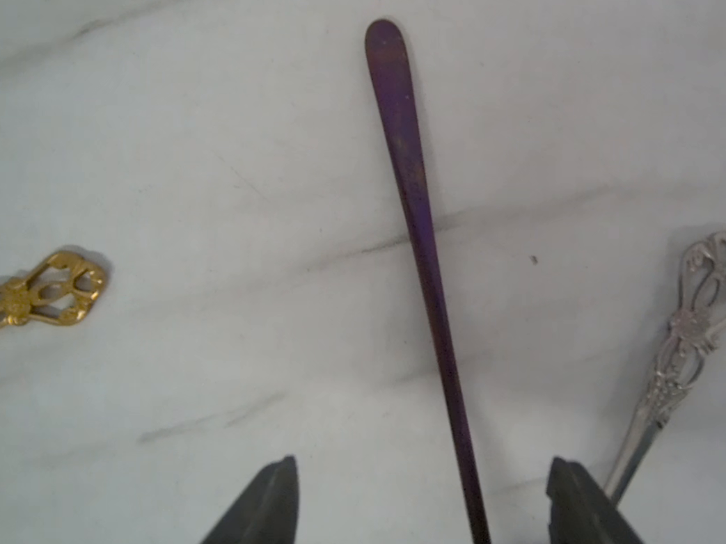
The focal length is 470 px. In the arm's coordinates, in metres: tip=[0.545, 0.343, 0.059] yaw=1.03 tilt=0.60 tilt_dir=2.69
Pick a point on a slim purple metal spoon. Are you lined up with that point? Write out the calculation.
Slim purple metal spoon: pixel (408, 165)
Going straight down, the gripper lands at: (431, 440)
Offset right in the picture ≈ -0.006 m
Offset up in the picture ≈ 0.069 m
Picture right, in the arm's axes = (cos(yaw), sin(yaw)) = (cos(1.03), sin(1.03)) = (0.515, 0.857)
Picture up, in the arm's axes = (-sin(yaw), cos(yaw)) = (-0.857, 0.515)
Move = offset right × picture right + offset up × picture up = -0.006 × (0.515, 0.857) + 0.069 × (-0.857, 0.515) = (-0.062, 0.030) m
Goal = tip + move = (0.545, 0.343) + (-0.062, 0.030) = (0.483, 0.373) m
Distance to move = √((-0.062)² + 0.030²) = 0.069 m
Lined up (within 0.02 m)? 0.069 ≥ 0.02, so no
